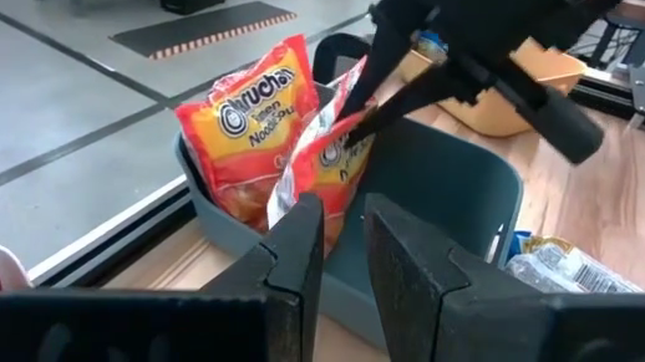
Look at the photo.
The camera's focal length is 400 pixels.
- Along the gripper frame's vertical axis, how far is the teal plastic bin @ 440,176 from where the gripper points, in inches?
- Move the gripper 2.8 inches down.
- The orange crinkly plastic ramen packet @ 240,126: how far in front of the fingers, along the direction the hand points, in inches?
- 5.9 inches in the pointing direction.
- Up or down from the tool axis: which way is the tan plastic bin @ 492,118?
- You'd move down.
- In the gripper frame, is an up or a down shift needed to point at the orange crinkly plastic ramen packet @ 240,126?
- You'd move down.
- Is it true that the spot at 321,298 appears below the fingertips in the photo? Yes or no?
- Yes.
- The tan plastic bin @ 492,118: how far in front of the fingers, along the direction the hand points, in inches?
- 12.9 inches in the pointing direction.
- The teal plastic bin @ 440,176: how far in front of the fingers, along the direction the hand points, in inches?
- 7.0 inches in the pointing direction.
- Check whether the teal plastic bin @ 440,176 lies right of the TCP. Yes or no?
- Yes.
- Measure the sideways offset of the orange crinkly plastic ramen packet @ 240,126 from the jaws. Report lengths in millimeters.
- Probably 56 millimeters to the left.
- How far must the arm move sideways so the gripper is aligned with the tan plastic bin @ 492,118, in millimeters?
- Maybe 187 millimeters to the right.
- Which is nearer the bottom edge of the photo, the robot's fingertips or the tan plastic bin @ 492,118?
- The robot's fingertips are closer to the bottom edge than the tan plastic bin @ 492,118.
